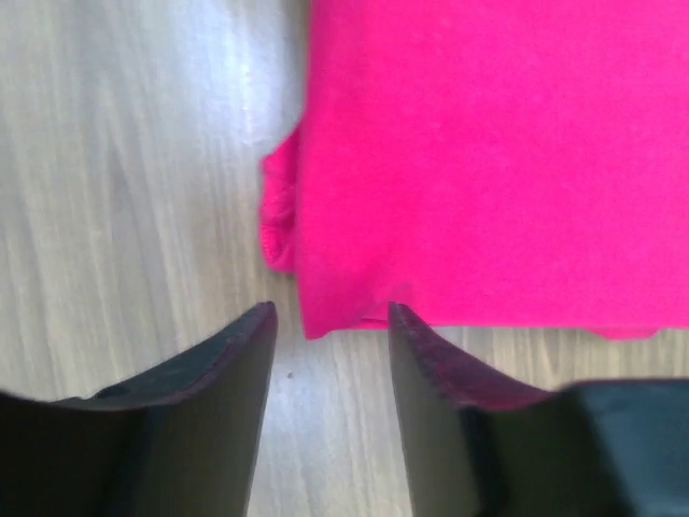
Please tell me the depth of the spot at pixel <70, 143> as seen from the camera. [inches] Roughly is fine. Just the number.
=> 7
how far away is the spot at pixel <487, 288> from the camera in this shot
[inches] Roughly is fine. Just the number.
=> 7
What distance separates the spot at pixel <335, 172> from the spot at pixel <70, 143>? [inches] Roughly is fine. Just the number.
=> 5
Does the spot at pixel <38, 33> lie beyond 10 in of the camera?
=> no
